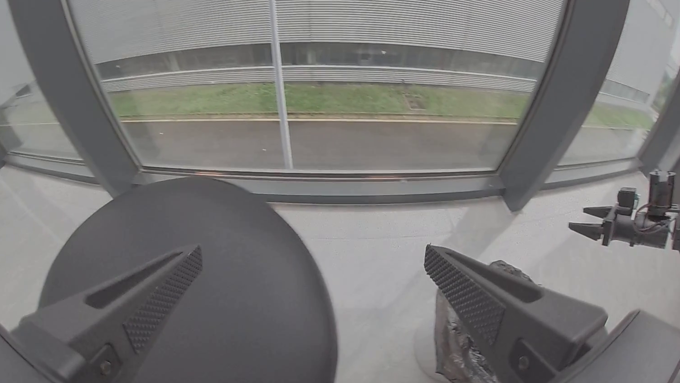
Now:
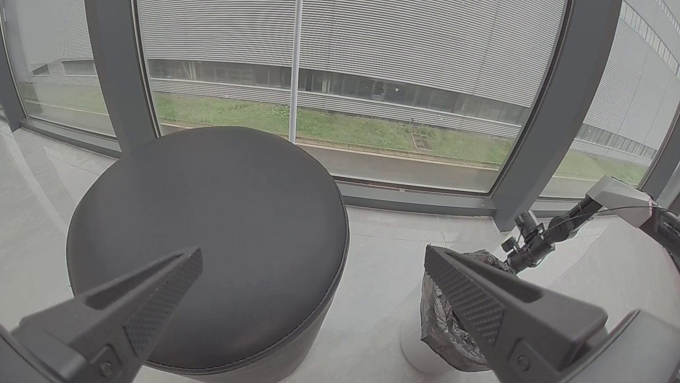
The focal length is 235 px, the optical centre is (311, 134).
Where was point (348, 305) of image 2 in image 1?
[357, 319]
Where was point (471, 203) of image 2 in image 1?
[478, 185]
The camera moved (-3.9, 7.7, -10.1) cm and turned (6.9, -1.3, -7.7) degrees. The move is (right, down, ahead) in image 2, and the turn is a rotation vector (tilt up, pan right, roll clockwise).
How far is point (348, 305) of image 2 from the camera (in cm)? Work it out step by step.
In image 1: (357, 319)
Lens distortion: too large to triangulate
Depth ~ 51.1 cm
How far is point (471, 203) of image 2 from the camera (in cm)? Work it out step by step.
In image 1: (478, 185)
Lens distortion: too large to triangulate
Depth ~ 76.5 cm
